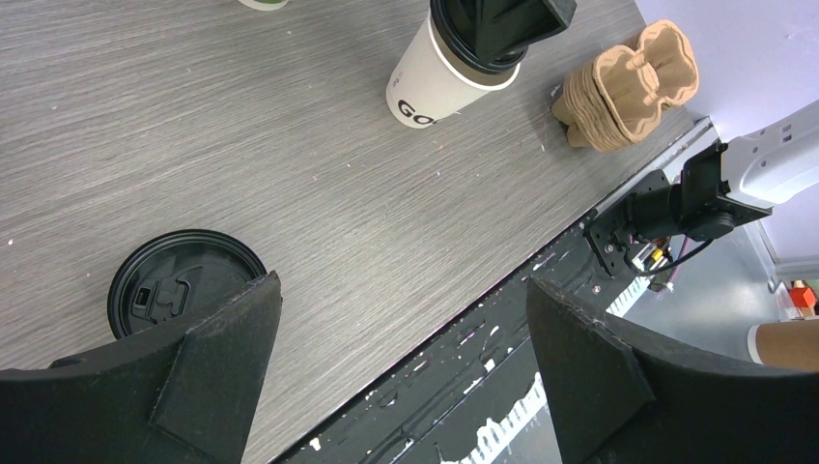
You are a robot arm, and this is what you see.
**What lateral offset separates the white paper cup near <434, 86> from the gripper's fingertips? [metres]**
The side offset from the fingertips to the white paper cup near <434, 86> works out to 0.023 m to the right.

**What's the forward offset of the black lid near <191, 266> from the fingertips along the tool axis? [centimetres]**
The forward offset of the black lid near <191, 266> from the gripper's fingertips along the approach axis is 7.8 cm.

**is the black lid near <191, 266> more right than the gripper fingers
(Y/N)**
N

